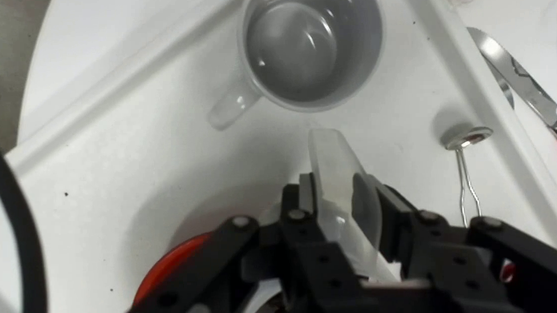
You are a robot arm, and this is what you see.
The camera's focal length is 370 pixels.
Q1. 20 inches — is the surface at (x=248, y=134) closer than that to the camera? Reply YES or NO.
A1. YES

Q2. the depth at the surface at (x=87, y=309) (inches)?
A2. around 12.5 inches

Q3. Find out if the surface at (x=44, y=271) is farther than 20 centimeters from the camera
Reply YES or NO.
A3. YES

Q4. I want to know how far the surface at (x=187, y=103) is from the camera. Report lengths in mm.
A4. around 297 millimeters

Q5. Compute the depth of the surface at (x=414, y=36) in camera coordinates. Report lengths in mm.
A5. around 303 millimeters

